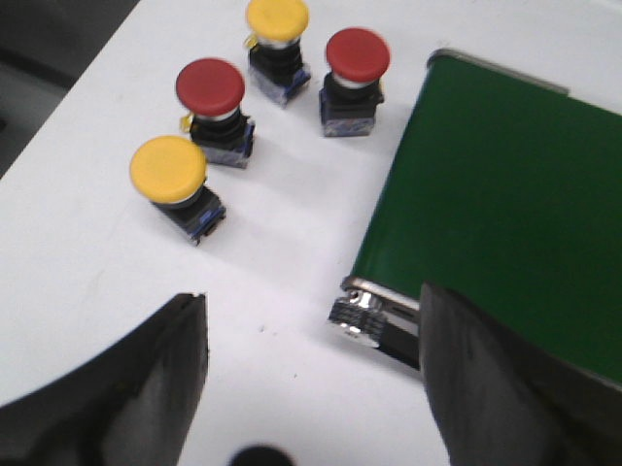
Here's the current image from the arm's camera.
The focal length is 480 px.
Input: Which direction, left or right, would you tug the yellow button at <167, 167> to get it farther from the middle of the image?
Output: Left.
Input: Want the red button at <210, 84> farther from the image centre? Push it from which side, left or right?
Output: Right.
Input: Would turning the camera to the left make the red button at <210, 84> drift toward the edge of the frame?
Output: No.
